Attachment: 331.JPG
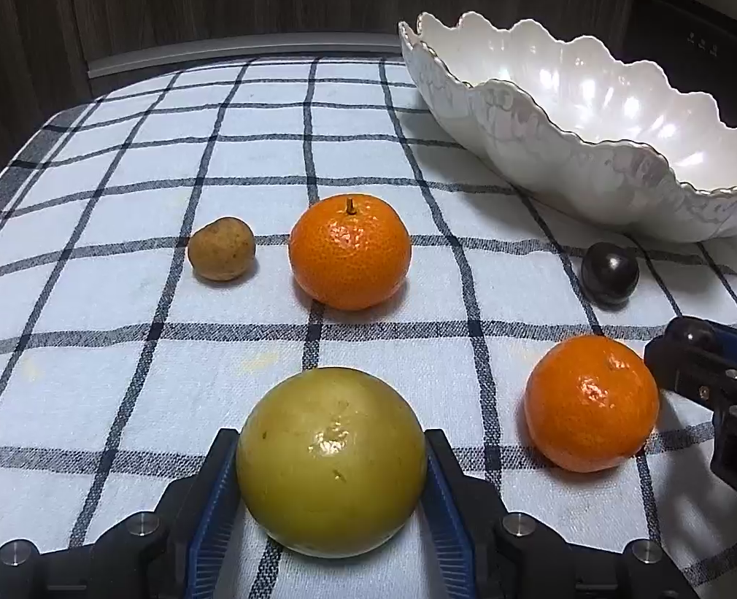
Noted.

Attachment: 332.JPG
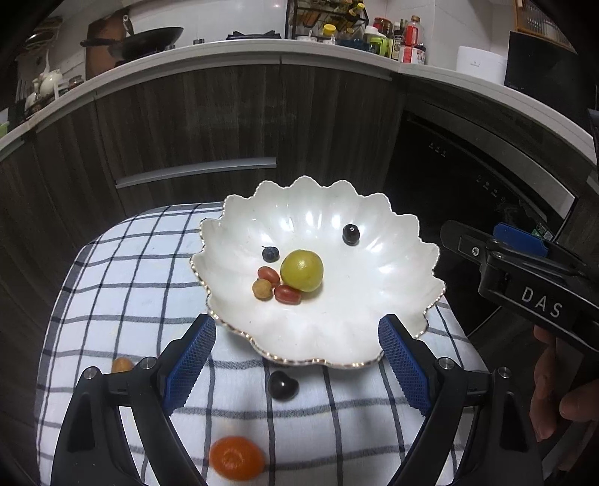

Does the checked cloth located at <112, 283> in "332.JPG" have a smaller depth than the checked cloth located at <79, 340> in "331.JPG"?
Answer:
no
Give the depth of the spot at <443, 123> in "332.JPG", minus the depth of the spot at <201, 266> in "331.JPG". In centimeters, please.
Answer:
27.0 cm
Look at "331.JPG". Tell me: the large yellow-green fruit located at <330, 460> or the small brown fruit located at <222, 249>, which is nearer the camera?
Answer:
the large yellow-green fruit
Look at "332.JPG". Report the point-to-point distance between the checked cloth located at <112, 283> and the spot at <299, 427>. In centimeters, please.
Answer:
30.6 cm
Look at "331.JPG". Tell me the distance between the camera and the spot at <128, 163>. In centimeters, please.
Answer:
23.7 cm
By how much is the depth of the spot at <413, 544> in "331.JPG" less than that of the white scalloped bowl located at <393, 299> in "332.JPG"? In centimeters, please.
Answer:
14.4 cm
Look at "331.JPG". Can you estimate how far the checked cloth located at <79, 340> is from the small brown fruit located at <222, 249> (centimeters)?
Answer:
6.8 cm
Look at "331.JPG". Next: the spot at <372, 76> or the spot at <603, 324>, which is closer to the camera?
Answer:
the spot at <603, 324>
